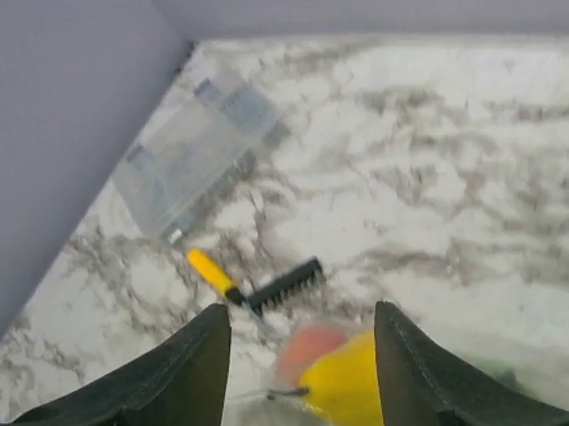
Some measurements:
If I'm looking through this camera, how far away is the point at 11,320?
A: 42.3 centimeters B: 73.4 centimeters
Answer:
B: 73.4 centimeters
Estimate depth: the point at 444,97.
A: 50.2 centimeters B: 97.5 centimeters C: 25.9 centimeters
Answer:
A: 50.2 centimeters
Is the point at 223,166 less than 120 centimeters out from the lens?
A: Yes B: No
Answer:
A: Yes
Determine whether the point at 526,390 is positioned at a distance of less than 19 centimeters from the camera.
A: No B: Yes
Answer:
A: No
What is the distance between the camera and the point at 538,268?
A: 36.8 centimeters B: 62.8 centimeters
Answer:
A: 36.8 centimeters
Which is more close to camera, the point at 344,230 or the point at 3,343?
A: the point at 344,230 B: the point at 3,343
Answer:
A: the point at 344,230
